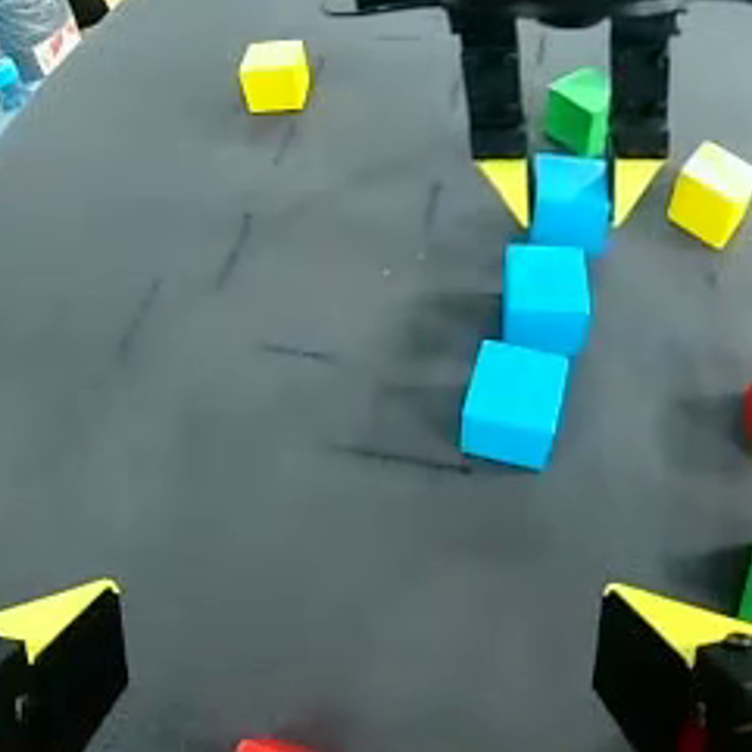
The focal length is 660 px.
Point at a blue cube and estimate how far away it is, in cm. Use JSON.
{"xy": [510, 416], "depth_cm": 20.2}
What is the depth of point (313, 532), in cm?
22.0
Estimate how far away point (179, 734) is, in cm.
18.5
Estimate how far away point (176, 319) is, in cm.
27.7
